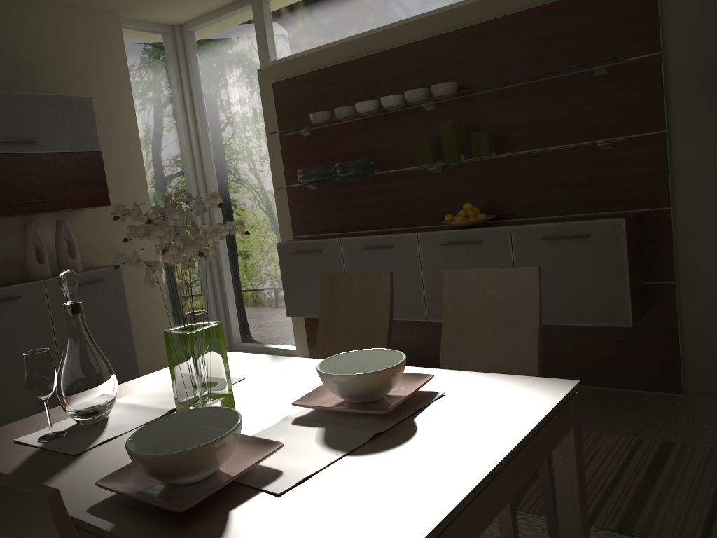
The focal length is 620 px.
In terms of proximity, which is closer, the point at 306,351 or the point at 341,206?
the point at 341,206

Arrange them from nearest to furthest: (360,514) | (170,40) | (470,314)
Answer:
(360,514) → (470,314) → (170,40)

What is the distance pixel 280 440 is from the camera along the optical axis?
4.63ft

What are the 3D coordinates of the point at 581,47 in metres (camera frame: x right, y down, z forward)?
(1.24, -1.23, 3.45)

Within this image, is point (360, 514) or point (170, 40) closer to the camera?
point (360, 514)

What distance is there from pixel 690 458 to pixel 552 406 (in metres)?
1.72

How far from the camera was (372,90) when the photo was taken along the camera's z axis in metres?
4.31

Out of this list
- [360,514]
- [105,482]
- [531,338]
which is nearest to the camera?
[360,514]

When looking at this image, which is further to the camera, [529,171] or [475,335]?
[529,171]

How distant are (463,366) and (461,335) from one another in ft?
0.36

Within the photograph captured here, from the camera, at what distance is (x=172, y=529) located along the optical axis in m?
1.08

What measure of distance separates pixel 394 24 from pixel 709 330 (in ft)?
9.07

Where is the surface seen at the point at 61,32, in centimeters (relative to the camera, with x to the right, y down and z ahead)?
(-221, -176, 462)

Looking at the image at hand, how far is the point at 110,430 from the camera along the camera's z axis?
1.63m

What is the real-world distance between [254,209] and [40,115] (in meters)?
1.83

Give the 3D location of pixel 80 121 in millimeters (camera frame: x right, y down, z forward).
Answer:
(-1954, -1035, 4358)

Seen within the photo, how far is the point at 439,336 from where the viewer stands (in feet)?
14.2

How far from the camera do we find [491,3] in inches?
148

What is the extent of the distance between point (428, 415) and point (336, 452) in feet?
0.89

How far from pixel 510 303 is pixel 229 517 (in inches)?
50.6

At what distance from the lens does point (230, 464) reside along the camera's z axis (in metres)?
1.30

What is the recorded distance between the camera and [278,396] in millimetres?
1754

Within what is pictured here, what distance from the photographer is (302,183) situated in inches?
177
